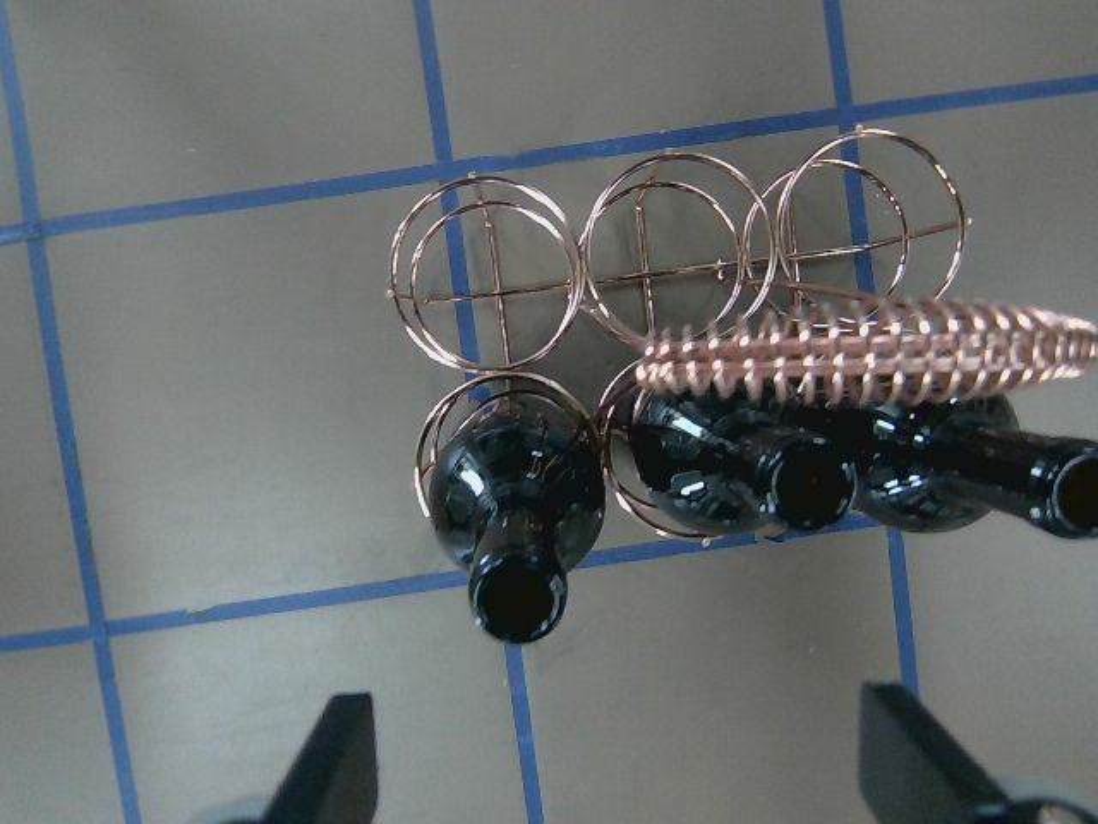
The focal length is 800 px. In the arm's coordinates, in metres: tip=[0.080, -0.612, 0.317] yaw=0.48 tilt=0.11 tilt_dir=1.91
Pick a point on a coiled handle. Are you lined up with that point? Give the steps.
Coiled handle: pixel (858, 356)
Going straight down, the gripper lands at: (578, 559)
Offset right in the image ~ 0.049 m
Offset up in the image ~ 0.067 m
Image right, in the arm's axes = (cos(yaw), sin(yaw)) = (cos(0.48), sin(0.48)) = (0.887, 0.462)
Image up, in the arm's axes = (-sin(yaw), cos(yaw)) = (-0.462, 0.887)
Move = offset right * image right + offset up * image up = 0.049 * (0.887, 0.462) + 0.067 * (-0.462, 0.887) = (0.013, 0.082) m
New position = tip + move = (0.080, -0.612) + (0.013, 0.082) = (0.093, -0.530) m
Distance to move = sqrt(0.013**2 + 0.082**2) = 0.083 m
Lined up (within 0.02 m)? 0.083 >= 0.02, so no
